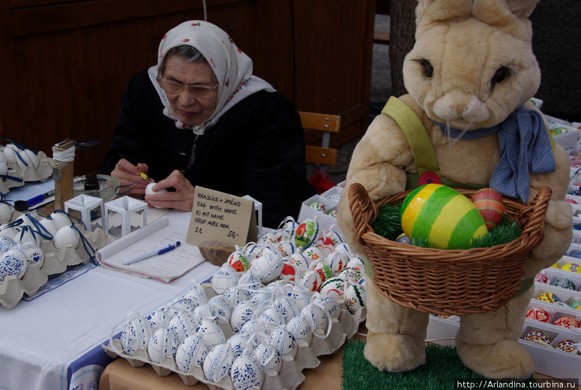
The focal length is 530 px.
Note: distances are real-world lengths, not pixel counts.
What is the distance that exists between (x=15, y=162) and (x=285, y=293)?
1.21m

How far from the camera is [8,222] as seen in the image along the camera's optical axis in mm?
1673

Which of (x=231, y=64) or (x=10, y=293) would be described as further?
(x=231, y=64)

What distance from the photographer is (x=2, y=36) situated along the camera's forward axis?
2.34 m

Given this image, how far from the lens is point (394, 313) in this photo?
1189 mm

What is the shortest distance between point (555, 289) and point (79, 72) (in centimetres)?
239

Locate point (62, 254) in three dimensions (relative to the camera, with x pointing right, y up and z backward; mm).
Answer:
(-648, -169, -1507)

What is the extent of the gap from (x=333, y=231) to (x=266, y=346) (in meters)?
0.65

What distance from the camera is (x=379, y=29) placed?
984cm

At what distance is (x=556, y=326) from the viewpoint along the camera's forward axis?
1.37 m

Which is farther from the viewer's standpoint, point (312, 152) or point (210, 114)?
point (312, 152)

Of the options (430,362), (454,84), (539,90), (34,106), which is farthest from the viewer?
(539,90)

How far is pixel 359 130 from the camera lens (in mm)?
5773

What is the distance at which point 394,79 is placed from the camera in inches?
133

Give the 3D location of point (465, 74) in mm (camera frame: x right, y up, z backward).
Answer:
(345, 238, -1041)

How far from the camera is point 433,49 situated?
108 cm

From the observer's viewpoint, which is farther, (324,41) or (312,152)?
(324,41)

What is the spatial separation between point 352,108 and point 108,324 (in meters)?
4.50

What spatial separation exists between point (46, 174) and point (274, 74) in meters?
2.46

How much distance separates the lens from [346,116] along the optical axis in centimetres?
538

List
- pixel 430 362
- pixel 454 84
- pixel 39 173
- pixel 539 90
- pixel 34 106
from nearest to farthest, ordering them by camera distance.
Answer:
pixel 454 84 → pixel 430 362 → pixel 39 173 → pixel 34 106 → pixel 539 90

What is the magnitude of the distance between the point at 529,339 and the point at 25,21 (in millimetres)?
2391

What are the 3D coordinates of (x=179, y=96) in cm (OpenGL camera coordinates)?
(-45, 40, -216)
